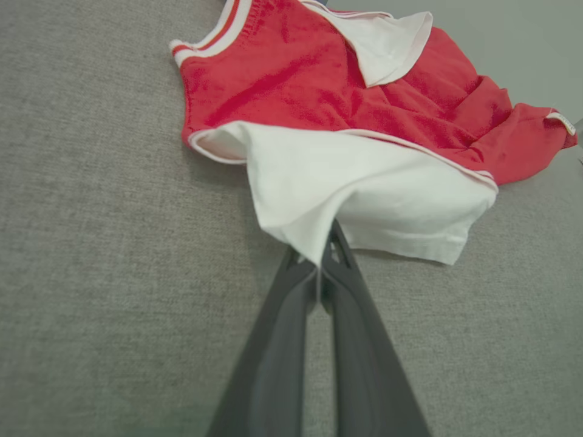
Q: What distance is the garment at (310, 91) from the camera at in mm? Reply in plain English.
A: From the viewpoint of this photo, the garment at (310, 91) is 172 millimeters away.
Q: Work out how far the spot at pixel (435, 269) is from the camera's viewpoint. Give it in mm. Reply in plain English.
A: The estimated depth of the spot at pixel (435, 269) from the camera is 160 millimeters.
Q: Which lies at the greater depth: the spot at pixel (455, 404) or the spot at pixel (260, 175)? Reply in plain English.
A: Between the spot at pixel (455, 404) and the spot at pixel (260, 175), the more distant from the lens is the spot at pixel (455, 404).
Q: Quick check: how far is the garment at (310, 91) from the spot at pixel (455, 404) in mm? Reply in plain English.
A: Straight-line distance, the garment at (310, 91) to the spot at pixel (455, 404): 180 millimeters.
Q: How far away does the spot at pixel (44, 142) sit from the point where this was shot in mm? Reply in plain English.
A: The spot at pixel (44, 142) appears at a camera distance of 113 millimeters.
